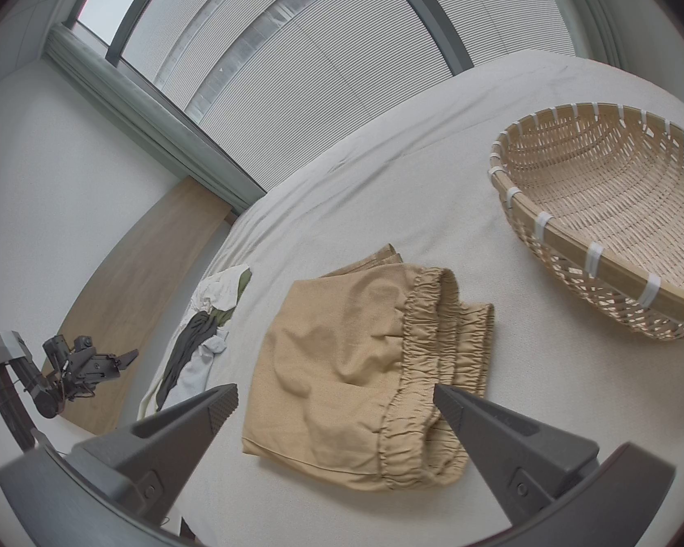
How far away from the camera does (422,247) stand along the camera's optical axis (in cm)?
25.1

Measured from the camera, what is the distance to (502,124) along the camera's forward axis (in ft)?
0.948

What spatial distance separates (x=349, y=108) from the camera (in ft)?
3.200

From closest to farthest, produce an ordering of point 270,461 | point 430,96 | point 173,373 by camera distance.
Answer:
point 270,461
point 173,373
point 430,96

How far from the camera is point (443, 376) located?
0.432ft

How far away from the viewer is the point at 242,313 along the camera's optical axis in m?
0.466

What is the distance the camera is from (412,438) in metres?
0.092

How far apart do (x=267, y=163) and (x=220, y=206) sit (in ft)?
1.432

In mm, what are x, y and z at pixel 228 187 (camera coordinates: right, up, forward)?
(-742, 569, 1232)

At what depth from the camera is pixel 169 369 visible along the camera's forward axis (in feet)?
1.555

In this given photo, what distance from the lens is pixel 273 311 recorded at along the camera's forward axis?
38.3cm

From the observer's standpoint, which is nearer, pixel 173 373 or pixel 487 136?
pixel 487 136

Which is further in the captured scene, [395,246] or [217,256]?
[217,256]

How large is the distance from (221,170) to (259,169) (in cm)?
25.0

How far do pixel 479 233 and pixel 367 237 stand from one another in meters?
0.167

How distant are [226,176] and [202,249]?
0.488 metres

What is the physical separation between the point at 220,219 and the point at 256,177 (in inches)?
14.96

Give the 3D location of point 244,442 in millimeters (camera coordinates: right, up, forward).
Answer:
(-107, -187, 180)

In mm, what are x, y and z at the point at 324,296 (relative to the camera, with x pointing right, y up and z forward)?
(-22, -29, 266)

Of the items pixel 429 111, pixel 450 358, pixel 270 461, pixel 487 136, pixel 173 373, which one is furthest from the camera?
pixel 429 111

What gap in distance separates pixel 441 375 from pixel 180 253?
1293 millimetres

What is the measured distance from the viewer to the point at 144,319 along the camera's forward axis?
728mm

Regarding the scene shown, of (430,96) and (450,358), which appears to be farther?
(430,96)
